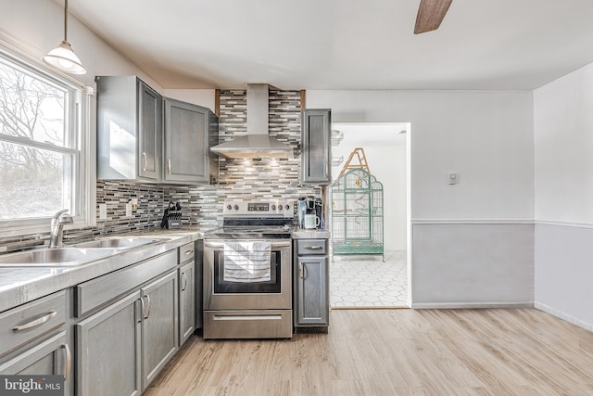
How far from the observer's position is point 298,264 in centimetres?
266

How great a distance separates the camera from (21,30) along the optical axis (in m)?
1.63

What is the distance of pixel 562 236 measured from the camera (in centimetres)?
300

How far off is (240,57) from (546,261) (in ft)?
12.3

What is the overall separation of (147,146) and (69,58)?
913mm

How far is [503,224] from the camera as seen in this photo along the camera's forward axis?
10.9ft

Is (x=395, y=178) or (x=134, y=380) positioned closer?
(x=134, y=380)

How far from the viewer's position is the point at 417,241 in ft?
10.8

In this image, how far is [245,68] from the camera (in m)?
2.79

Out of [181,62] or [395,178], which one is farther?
[395,178]

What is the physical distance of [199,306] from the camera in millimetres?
2592

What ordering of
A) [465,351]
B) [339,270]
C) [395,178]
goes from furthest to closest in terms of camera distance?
[395,178]
[339,270]
[465,351]

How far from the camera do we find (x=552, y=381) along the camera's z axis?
1954 millimetres

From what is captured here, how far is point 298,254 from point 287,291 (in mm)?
330

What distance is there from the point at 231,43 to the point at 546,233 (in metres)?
3.67

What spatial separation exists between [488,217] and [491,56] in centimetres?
170

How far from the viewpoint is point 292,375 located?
6.71 ft

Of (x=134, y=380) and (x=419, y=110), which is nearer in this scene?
(x=134, y=380)

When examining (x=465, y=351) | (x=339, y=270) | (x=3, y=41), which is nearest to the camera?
(x=3, y=41)

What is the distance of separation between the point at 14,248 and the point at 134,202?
114 centimetres

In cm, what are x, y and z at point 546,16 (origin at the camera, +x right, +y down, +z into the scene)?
(168, -122, 201)

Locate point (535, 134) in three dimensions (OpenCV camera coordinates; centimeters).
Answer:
(267, -70, 333)

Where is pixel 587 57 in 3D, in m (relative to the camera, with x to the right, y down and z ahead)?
(2.55, -1.22, 2.61)
